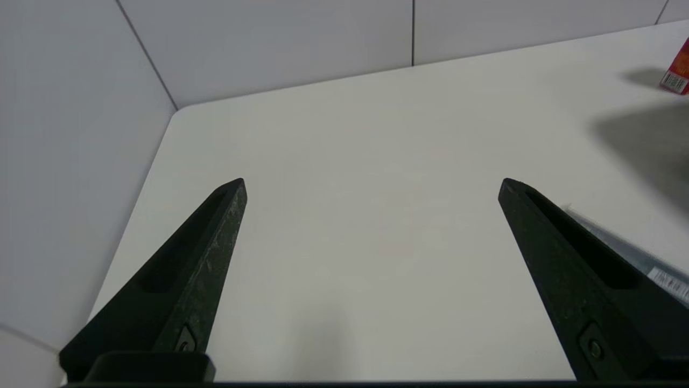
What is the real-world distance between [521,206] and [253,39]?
1.649 ft

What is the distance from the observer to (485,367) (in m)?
0.251

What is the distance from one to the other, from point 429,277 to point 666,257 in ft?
0.652

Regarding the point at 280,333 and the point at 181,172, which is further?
the point at 181,172

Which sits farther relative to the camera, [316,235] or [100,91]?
[100,91]

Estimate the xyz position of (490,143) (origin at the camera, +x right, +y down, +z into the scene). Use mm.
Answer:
(177, -57, 412)

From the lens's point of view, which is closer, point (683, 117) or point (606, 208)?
point (606, 208)

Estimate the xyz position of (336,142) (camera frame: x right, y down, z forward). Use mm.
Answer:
(-6, -63, 450)

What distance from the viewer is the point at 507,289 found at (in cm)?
28.9

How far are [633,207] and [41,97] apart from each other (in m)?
0.562

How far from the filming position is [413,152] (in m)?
0.419

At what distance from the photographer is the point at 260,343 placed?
286 mm

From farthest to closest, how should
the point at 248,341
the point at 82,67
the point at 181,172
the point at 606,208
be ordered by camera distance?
the point at 181,172 > the point at 82,67 > the point at 606,208 > the point at 248,341

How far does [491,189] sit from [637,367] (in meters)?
0.318

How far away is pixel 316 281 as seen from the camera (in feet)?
1.043

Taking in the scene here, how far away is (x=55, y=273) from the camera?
11.92 inches

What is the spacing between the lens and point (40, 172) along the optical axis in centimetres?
30.3

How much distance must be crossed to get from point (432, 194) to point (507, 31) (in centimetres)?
36.0

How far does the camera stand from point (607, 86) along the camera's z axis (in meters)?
0.456

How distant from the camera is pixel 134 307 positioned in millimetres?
69

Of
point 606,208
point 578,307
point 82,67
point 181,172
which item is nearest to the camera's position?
point 578,307

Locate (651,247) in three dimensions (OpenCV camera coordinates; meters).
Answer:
(0.270, 0.049, 0.298)
